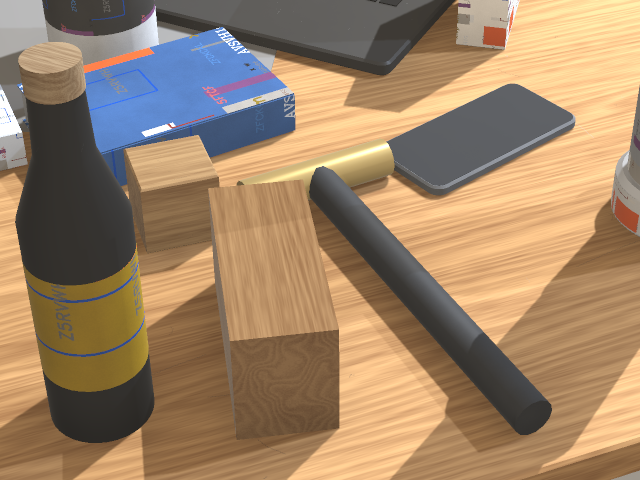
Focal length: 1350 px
The block at (274, 310) lies at roughly 29.0 in from the camera.
The camera sees the bottle at (80, 260) at a depth of 26.9 in.
Along the camera's viewing axis, the phone at (477, 138) is 38.9 in out.
The vector from the spot at (416, 201) to the bottle at (80, 260) has a length of 12.7 in.
Of the spot at (274, 116) and the hammer at (412, 277), the more distant from the viewpoint is the spot at (274, 116).
The z-distance from the camera to the spot at (279, 283) is 29.7 in.
In this image, the depth of the spot at (361, 210) is roughly 35.1 in.
The spot at (25, 160) is at a depth of 38.4 in.
